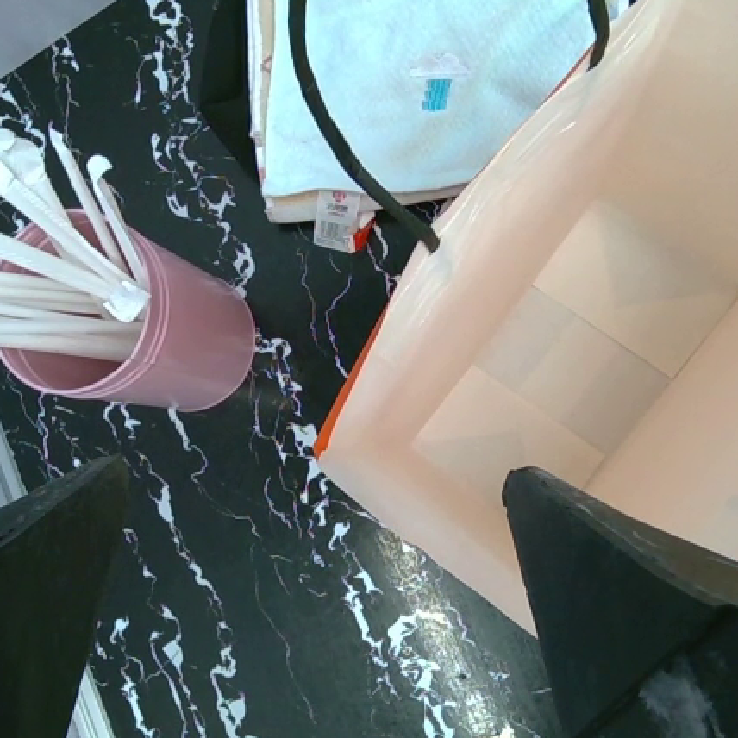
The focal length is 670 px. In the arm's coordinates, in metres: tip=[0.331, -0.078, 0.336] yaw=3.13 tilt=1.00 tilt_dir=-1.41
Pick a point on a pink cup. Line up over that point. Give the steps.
Pink cup: at (195, 345)
Spot straight below the gripper: (366, 475)
Error right in the picture: about -0.139 m
Error up in the picture: about 0.075 m
Picture right, in the arm's axes = (cos(yaw), sin(yaw)) = (cos(3.13), sin(3.13)) = (-1.000, 0.012)
Picture up, in the arm's axes = (-sin(yaw), cos(yaw)) = (-0.012, -1.000)
Move = error right * picture right + error up * picture up = -0.139 * (-1.000, 0.012) + 0.075 * (-0.012, -1.000) = (0.138, -0.077) m
New position = tip + move = (0.331, -0.078) + (0.138, -0.077) = (0.469, -0.155) m
Distance to move = sqrt(0.138^2 + (-0.077)^2) = 0.158 m
Lined up already (within 0.02 m)? 0.158 >= 0.02, so no
